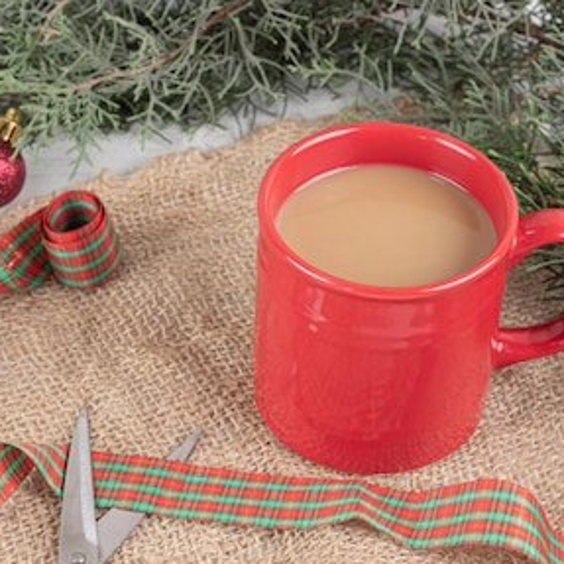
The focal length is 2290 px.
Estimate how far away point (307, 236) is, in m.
0.73
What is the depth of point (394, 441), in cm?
75.9
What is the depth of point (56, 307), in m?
0.83
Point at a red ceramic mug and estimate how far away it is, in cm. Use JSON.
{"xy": [395, 335], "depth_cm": 71.6}
